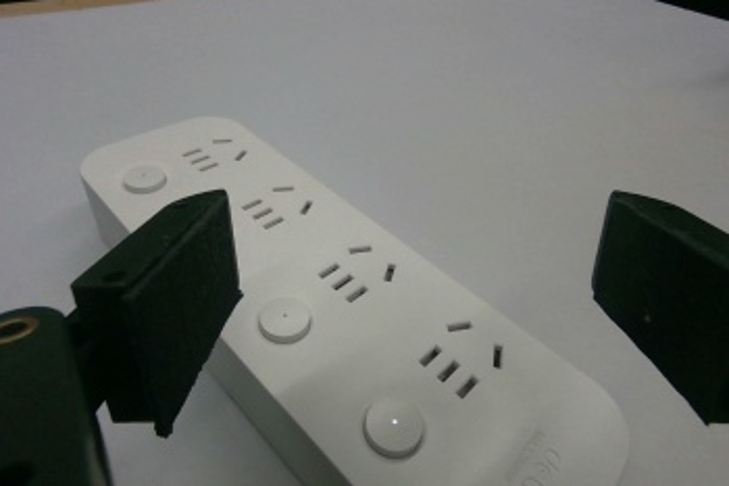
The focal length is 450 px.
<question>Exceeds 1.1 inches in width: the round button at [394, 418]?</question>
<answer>no</answer>
